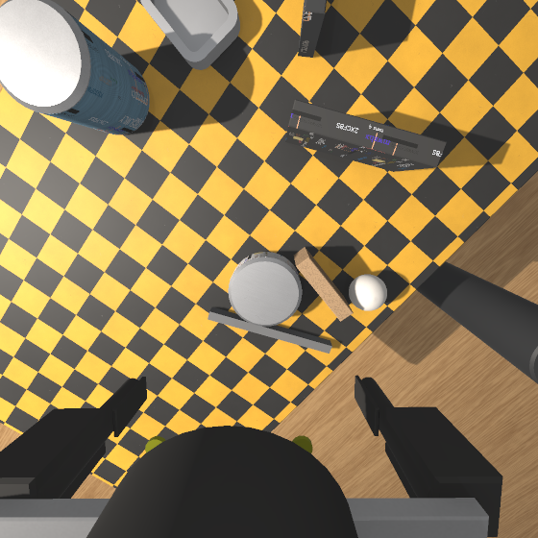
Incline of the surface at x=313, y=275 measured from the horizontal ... 1°
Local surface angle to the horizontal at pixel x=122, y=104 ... 90°
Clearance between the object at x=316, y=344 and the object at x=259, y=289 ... 0.8 centimetres
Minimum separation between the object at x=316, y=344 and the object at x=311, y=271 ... 5.0 centimetres
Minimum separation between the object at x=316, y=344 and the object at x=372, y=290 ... 6.3 centimetres
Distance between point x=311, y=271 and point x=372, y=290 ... 7.4 centimetres
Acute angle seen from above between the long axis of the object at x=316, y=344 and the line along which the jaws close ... 17°
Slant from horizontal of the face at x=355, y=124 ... 0°
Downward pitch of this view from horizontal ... 74°
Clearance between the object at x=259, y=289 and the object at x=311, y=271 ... 0.7 centimetres
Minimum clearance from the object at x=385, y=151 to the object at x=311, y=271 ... 10.6 centimetres
